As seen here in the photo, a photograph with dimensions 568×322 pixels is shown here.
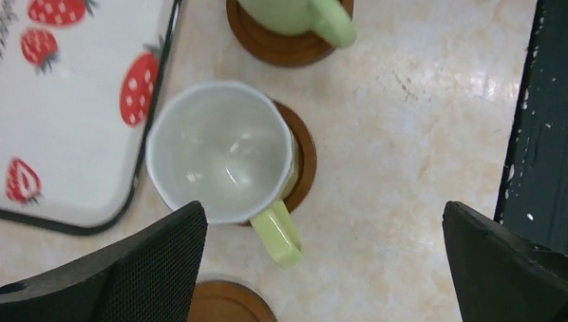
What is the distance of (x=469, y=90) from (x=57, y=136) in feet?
1.186

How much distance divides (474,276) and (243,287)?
262mm

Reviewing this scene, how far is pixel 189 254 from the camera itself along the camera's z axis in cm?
13.3

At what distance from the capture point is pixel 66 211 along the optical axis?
373 millimetres

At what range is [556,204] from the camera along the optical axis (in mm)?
315

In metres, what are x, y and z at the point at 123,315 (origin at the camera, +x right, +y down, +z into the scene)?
(-0.034, 0.033, 0.092)

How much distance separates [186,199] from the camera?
0.787 feet

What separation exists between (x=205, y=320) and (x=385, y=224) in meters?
0.168

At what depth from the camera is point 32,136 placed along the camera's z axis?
0.383 meters

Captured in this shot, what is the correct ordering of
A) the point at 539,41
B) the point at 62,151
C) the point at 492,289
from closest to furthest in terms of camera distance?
the point at 492,289
the point at 539,41
the point at 62,151

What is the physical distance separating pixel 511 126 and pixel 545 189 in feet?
0.193

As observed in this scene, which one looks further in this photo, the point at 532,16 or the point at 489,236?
the point at 532,16

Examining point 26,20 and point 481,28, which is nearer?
point 481,28

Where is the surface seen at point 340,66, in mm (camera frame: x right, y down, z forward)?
(50, -81, 353)

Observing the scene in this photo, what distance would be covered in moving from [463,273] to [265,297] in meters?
0.250

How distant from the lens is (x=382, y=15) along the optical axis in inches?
13.81

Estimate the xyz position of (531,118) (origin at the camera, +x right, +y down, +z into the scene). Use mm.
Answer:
(209, -36, 326)

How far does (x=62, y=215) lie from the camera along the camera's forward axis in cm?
37.3

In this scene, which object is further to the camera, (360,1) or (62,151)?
(62,151)

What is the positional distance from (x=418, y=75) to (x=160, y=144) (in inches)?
8.71

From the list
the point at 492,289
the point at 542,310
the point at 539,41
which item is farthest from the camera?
the point at 539,41

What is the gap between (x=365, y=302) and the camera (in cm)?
33.7

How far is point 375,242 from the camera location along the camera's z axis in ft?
1.113
